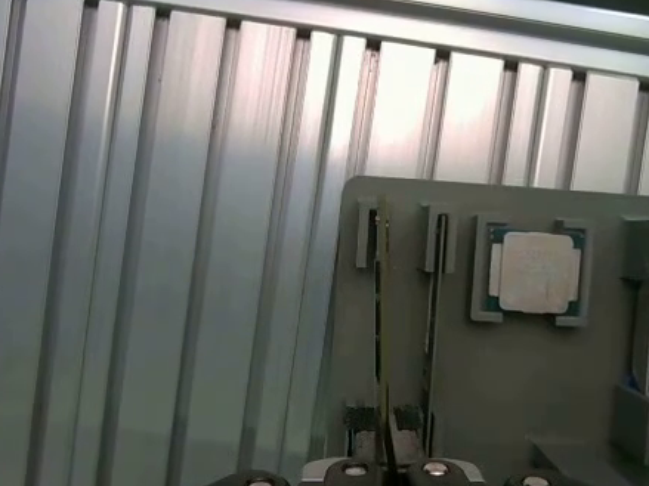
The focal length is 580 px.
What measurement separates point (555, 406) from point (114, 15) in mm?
331

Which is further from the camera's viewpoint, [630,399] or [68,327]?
[68,327]

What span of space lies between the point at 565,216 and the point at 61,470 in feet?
1.044

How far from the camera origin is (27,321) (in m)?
0.334

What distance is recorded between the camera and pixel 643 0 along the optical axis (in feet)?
3.689

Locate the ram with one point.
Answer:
(385, 327)

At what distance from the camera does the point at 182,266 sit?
0.332 m

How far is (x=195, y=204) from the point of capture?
331 millimetres

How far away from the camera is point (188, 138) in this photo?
1.087 ft

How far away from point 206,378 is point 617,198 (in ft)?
0.831

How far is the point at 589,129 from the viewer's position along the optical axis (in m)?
0.325

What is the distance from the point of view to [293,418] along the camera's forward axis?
332 millimetres

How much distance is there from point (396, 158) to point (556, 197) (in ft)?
0.301

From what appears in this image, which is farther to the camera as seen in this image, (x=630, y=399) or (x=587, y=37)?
(x=587, y=37)

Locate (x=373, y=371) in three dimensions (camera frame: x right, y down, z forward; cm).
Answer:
(2.7, 7.1, 32.1)

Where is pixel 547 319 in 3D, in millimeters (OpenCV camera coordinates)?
(125, 43, 318)

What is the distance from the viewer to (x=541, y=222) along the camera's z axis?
31.5 cm
